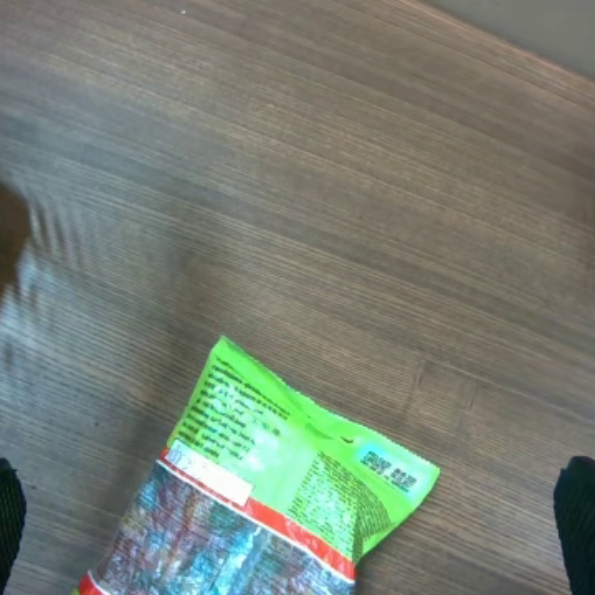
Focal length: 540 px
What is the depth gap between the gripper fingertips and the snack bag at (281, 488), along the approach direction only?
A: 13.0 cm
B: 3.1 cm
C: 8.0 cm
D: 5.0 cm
A
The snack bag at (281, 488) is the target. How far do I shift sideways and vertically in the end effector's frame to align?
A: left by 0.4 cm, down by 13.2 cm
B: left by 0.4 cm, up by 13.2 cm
A
